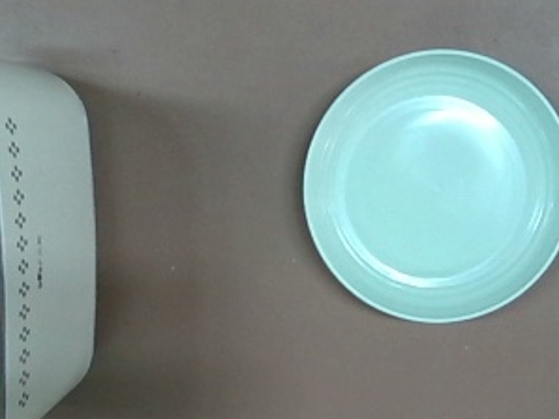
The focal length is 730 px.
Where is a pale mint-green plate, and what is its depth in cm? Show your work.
Pixel: (441, 175)
Edge pixels: (439, 51), (439, 322)
Apparent size = 322 - 51 = 271 px
Physical size: about 19.9 cm
Distance from the camera = focal length * physical size / apparent size = 730 * 19.9 / 271 = 53.6 cm
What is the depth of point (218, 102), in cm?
54.6
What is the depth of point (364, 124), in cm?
53.3
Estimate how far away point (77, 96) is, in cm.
52.8
